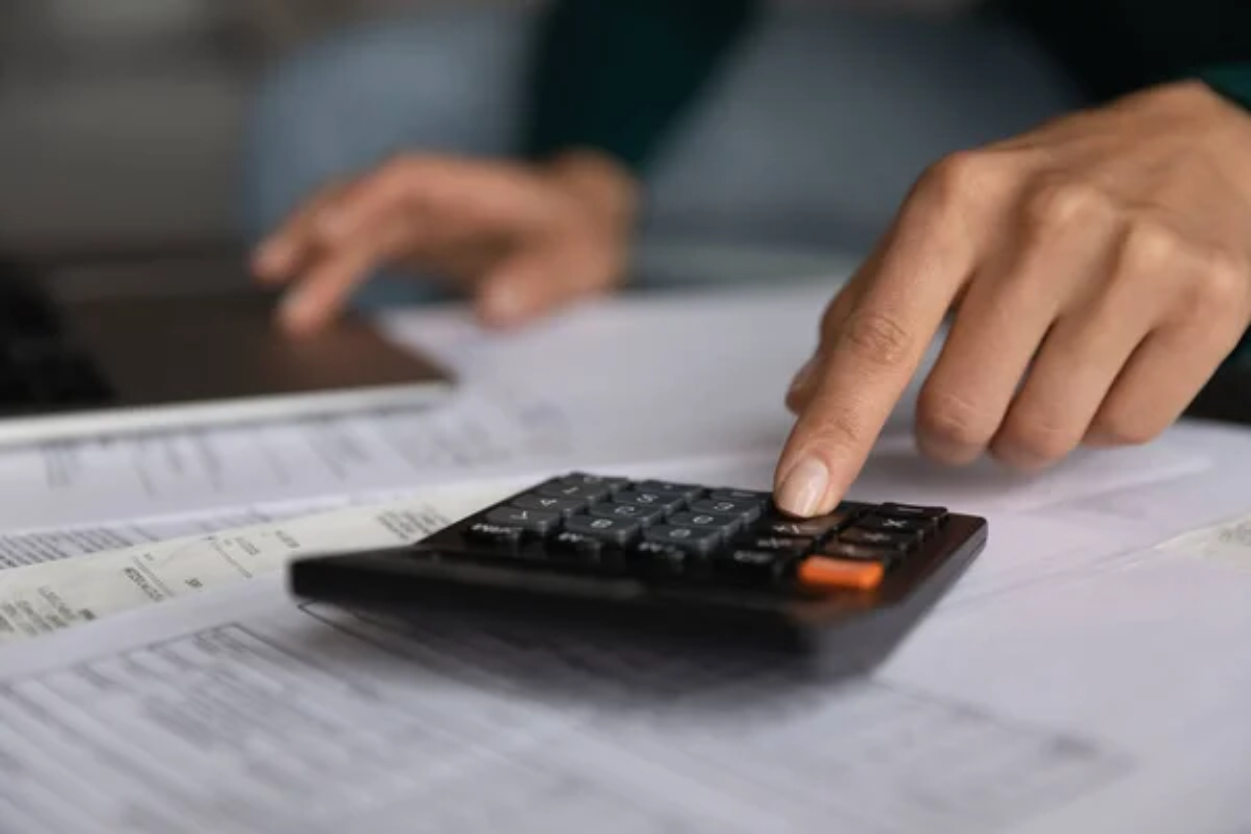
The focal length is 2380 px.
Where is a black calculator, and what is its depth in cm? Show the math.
Pixel: (672, 561)
Edge pixels: (297, 561), (966, 561)
Span in the image = 966 − 297 = 669 px
Actual span ≈ 13.0 cm
Depth = focal length × actual span / span in the image = 2380 × 13.0 / 669 = 46.2 cm
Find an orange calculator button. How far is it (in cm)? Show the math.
Pixel: (839, 574)
Edge pixels: (799, 572), (882, 574)
Span in the image = √((882 − 799)² + (574 − 572)²) = 83 px
Actual span ≈ 1.6 cm
Depth = focal length × actual span / span in the image = 2380 × 1.6 / 83 = 45.9 cm
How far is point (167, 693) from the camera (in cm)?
46.0
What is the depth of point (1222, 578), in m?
0.510
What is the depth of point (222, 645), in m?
0.483
